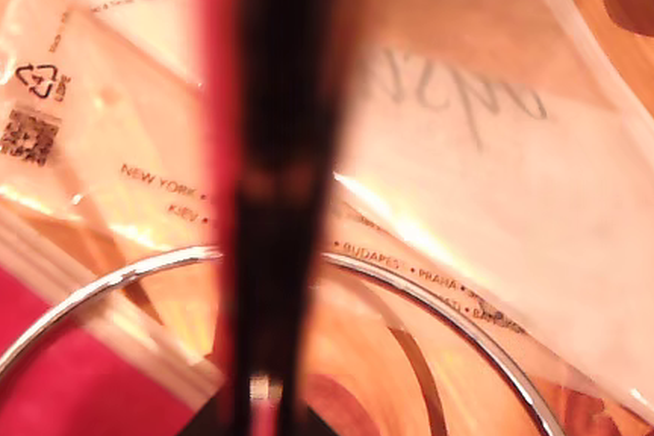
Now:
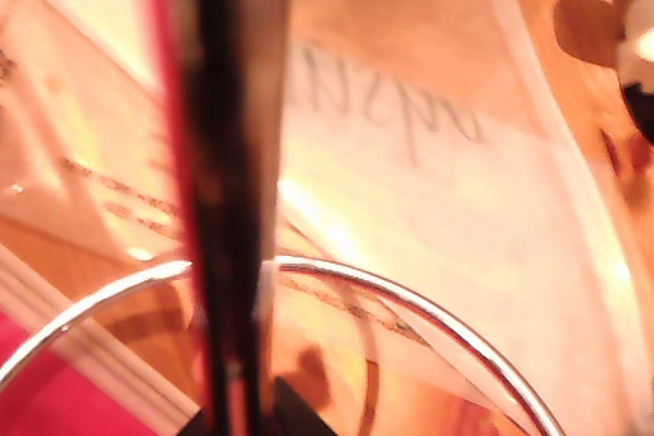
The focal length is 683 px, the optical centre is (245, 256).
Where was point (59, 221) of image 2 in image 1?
[125, 226]
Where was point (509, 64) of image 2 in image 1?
[564, 42]
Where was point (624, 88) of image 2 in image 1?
out of view
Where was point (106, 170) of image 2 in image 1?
[166, 174]
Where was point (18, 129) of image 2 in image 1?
[78, 140]
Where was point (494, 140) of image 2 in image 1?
[560, 116]
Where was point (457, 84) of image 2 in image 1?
[513, 65]
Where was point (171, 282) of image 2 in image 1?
hidden
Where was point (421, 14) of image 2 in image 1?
[465, 1]
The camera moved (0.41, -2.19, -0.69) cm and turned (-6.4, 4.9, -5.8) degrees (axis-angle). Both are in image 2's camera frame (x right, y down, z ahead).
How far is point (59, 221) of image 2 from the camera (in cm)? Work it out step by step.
In image 1: (125, 226)
Lens distortion: small
Corrected for the turn = (125, 226) rotated by (6.4, -4.9, 5.8) degrees = (70, 132)
Disparity in y = 132 - 221 = -89 px
Pixels from centre = 132 - 256 = -124 px
Depth = (focal length · move down - pixels from centre · move ahead) / disparity = (683 · (-2.19) - (-124) · (-0.69)) / (-89) = (-1495.77 - 85.56) / (-89) = -1581.33 / (-89) = 17.8 cm
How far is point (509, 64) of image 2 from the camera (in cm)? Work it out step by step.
In image 1: (564, 42)
Lens distortion: small
Corrected for the turn = (564, 42) rotated by (6.4, -4.9, 5.8) degrees = (530, -4)
Disparity in y = -4 - 64 = -68 px
Pixels from centre = -4 - 256 = -260 px
Depth = (focal length · move down - pixels from centre · move ahead) / disparity = (683 · (-2.19) - (-260) · (-0.69)) / (-68) = (-1495.77 - 179.4) / (-68) = -1675.17 / (-68) = 24.6 cm
